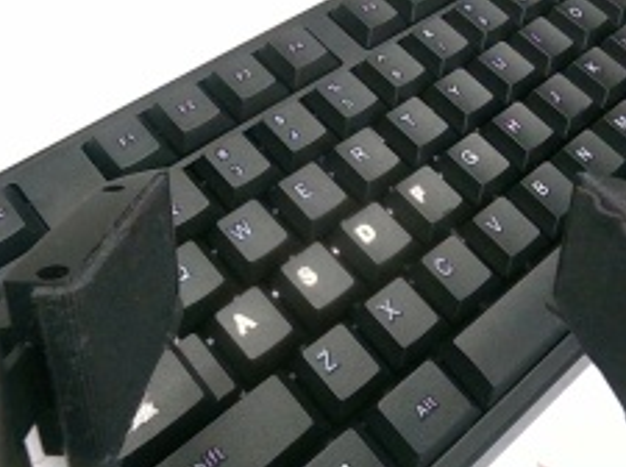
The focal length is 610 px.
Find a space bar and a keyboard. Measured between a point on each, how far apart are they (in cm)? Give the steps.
Space bar: pixel (513, 332), depth ≈ 14.2 cm
Keyboard: pixel (374, 145), depth ≈ 16.1 cm
Gap across the image ≈ 5.7 cm
Depth gap = 16.1 − 14.2 = 1.9 cm
Total distance = √(gap across the image² + depth gap²) = √(5.7² + 1.9²) = 6.0 cm
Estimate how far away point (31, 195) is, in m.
0.149
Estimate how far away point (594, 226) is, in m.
0.097
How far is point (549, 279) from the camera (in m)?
0.149
